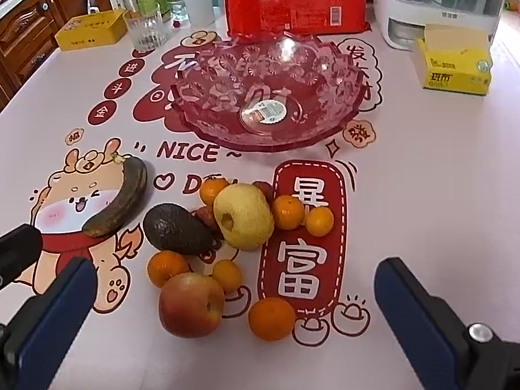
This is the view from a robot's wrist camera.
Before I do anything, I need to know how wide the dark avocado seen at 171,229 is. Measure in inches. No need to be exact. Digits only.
2

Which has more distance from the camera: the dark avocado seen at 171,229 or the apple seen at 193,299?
dark avocado

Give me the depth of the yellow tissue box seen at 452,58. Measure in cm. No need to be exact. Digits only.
48

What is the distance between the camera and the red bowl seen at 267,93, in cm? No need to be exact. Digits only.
55

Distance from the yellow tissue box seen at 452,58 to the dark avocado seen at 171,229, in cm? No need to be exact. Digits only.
52

